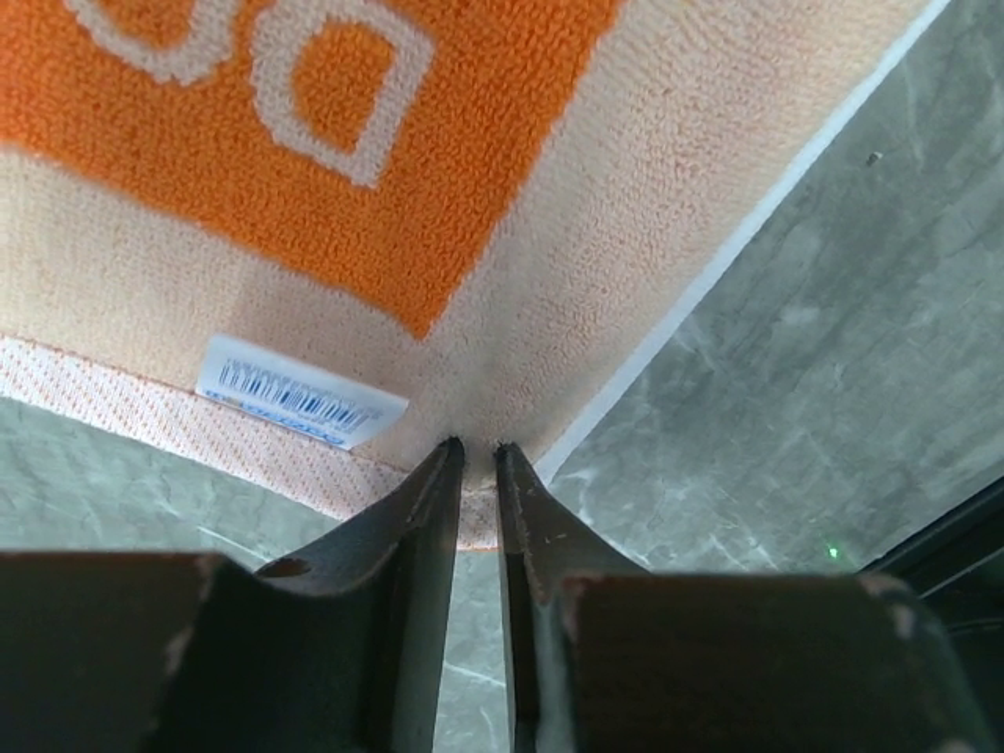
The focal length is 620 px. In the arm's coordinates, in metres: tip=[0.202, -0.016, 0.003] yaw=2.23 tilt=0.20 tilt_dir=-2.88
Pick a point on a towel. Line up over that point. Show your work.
Towel: at (461, 204)
Spot straight below the gripper: (475, 453)
Error right in the picture ~ -0.001 m
Error up in the picture ~ 0.064 m
Picture right, in the arm's axes = (cos(yaw), sin(yaw)) = (cos(2.23), sin(2.23)) = (-0.612, 0.790)
Picture up, in the arm's axes = (-sin(yaw), cos(yaw)) = (-0.790, -0.612)
Move = error right * picture right + error up * picture up = -0.001 * (-0.612, 0.790) + 0.064 * (-0.790, -0.612) = (-0.050, -0.040) m
Goal = tip + move = (0.202, -0.016) + (-0.050, -0.040) = (0.152, -0.056) m
Length of the move = sqrt((-0.050)**2 + (-0.040)**2) = 0.064 m
Lined up already (within 0.02 m)? 0.064 >= 0.02, so no
